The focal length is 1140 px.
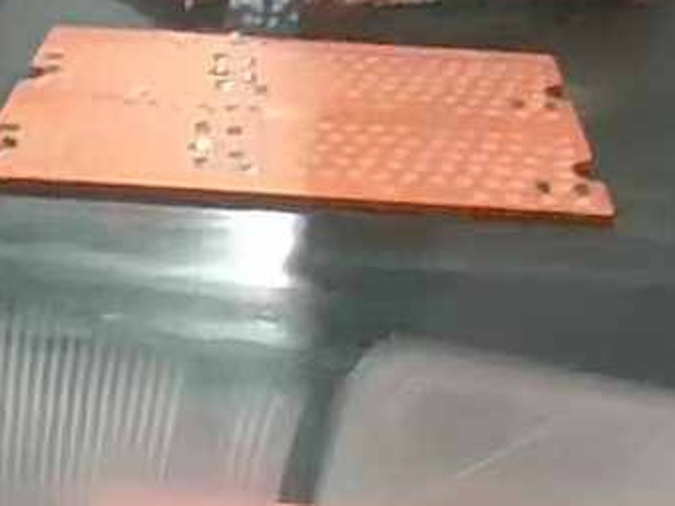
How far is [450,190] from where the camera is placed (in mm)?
777

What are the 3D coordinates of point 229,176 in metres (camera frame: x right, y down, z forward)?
(-0.073, -0.052, 0.775)

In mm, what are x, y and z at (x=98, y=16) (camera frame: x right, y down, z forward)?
(-218, -216, 1034)

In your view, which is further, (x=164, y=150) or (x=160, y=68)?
(x=160, y=68)

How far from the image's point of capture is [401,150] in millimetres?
815

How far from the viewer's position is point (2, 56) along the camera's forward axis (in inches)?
36.52

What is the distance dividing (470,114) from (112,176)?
0.281m

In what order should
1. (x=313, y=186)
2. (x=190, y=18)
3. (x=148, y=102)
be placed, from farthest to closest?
(x=190, y=18)
(x=148, y=102)
(x=313, y=186)

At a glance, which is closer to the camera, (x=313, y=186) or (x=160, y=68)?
(x=313, y=186)

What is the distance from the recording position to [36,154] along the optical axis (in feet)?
2.549

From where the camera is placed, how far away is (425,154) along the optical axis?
81.2cm

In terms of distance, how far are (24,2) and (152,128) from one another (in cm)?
31.7

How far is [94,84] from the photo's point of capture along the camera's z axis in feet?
2.863

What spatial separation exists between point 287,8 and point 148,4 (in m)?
0.132

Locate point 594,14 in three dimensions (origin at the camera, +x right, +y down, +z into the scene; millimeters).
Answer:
(267, -248, 1208)

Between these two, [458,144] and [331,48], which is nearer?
[458,144]

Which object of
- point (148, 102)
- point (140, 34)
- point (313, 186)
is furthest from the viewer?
point (140, 34)

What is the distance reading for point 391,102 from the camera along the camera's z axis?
0.885m

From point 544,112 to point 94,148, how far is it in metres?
0.345

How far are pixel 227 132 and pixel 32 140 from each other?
5.48 inches

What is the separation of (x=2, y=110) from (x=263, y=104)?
7.65 inches

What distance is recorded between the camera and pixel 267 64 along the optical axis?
93.2 cm

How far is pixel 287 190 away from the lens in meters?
0.768
